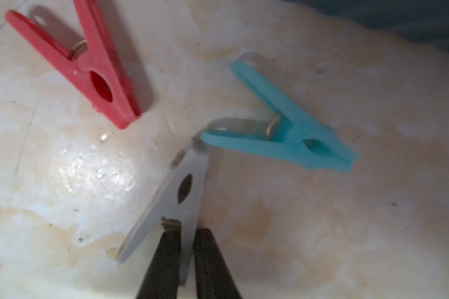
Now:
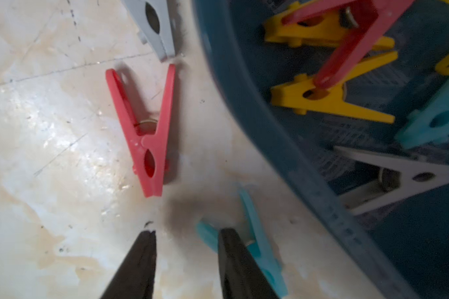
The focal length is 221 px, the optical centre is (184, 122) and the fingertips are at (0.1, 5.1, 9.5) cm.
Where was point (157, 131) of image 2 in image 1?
[89, 45]
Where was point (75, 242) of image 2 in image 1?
[90, 224]
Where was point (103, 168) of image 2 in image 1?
[73, 131]
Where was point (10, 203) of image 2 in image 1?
[9, 215]
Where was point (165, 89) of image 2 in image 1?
out of view
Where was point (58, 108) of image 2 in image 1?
out of view
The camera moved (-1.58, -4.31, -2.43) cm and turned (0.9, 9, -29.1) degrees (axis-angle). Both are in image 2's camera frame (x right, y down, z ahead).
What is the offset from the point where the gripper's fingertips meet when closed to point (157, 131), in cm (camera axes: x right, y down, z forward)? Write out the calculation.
Same point in image 1: (89, 45)
Lens distortion: small
With the camera's turn undone = (89, 45) rotated by (-0.9, -9, 29.1) degrees = (101, -4)
Disparity in y = -4 - 131 = -135 px
Pixels from centre = -4 - 122 = -126 px
Depth = (focal length * move down - pixels from centre * move ahead) / disparity = (221 * (-4.31) - (-126) * (-2.43)) / (-135) = (-952.51 - 306.18) / (-135) = -1258.69 / (-135) = 9.3 cm
Right of the camera = (x - centre x) * depth / focal length = (157 - 184) * 9.3 / 221 = -1.1 cm
Down from the camera = (y - centre y) * depth / focal length = (131 - 122) * 9.3 / 221 = 0.4 cm
From the fingertips = (right, down, depth) - fingertips = (-1.1, 0.4, 9.3) - (0.1, 5.1, 9.5) = (-1.2, -4.7, -0.2) cm
Between the fingers? no
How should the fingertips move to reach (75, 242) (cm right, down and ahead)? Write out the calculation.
Same point in image 1: (90, 224)
Lens distortion: small
With the camera's turn undone = (90, 224) rotated by (-0.9, -9, 29.1) degrees = (2, 164)
Disparity in y = 164 - 242 = -78 px
Pixels from centre = 164 - 122 = 42 px
Depth = (focal length * move down - pixels from centre * move ahead) / disparity = (221 * (-4.31) - 42 * (-2.43)) / (-78) = (-952.51 - (-102.06)) / (-78) = -850.45 / (-78) = 10.9 cm
Right of the camera ~ -5.4 cm
Down from the camera ~ 5.5 cm
From the fingertips = (right, down, depth) - fingertips = (-5.4, 5.5, 10.9) - (0.1, 5.1, 9.5) = (-5.5, 0.4, 1.4) cm
Between the fingers? no
